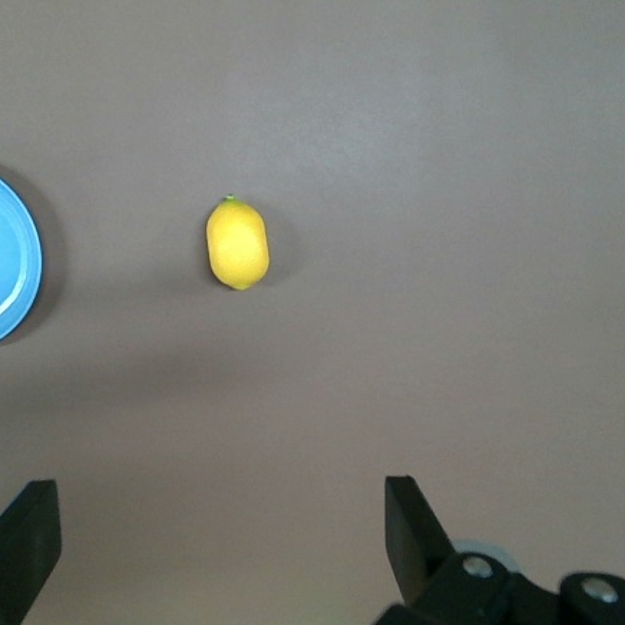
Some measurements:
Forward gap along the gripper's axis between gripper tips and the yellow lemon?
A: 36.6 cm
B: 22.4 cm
A

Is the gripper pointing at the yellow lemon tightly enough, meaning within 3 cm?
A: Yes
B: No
B

